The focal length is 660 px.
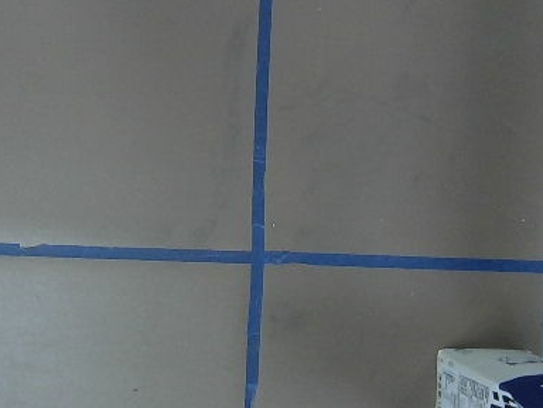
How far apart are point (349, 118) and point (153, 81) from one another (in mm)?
158

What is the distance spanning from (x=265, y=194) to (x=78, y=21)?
20.1 cm

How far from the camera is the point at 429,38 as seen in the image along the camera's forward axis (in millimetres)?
535

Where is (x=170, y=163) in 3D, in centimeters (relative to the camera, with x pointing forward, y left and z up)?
(51.8, 8.0, 3.2)

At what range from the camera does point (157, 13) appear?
51.7 centimetres

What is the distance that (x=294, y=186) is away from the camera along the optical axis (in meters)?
0.527

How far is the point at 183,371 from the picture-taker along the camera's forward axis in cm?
51.9

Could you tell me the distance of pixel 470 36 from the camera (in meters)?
0.538

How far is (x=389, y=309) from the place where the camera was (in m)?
0.534

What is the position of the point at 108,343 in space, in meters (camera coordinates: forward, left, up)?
(0.514, 0.130, -0.111)

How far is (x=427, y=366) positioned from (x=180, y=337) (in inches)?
7.82

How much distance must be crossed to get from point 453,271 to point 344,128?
143mm

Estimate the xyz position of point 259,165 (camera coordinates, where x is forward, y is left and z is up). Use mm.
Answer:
(524, 10, 31)

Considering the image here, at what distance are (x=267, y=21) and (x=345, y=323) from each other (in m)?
0.247

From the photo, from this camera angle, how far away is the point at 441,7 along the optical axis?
0.536 m

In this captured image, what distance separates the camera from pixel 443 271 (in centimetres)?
53.7

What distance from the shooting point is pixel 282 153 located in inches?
20.70

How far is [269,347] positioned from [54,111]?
0.254 metres
